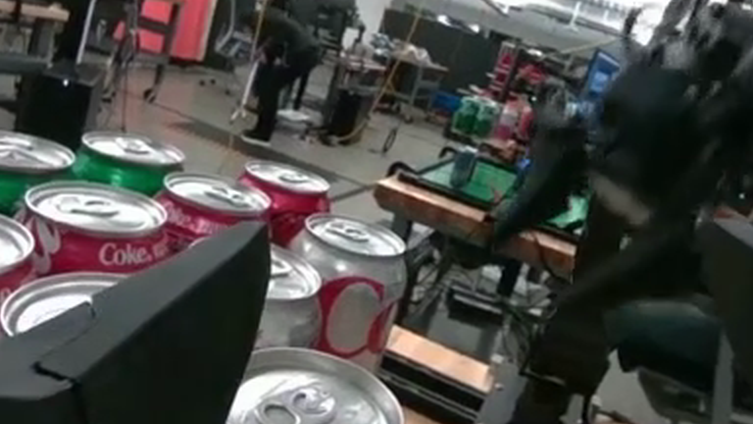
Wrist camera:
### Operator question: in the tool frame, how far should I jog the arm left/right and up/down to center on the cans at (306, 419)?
Move 4.5 cm left and 7.3 cm down.

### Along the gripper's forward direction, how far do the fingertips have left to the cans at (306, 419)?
3.8 cm or so.

